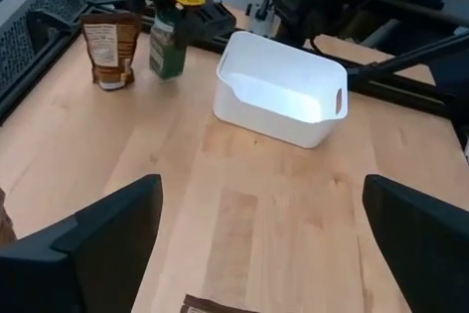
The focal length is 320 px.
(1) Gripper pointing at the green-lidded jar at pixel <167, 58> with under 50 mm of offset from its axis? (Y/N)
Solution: N
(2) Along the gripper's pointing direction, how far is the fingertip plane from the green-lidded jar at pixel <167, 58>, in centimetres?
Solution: 39 cm
